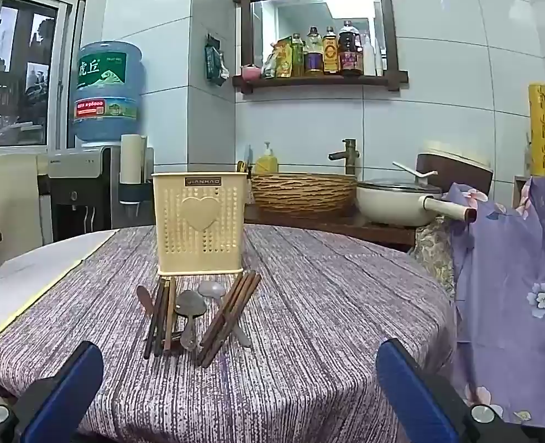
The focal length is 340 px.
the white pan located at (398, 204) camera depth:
93 cm.
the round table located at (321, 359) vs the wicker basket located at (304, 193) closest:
The round table.
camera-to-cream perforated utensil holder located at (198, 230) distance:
50 cm.
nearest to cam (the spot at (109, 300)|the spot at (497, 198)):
The spot at (109, 300).
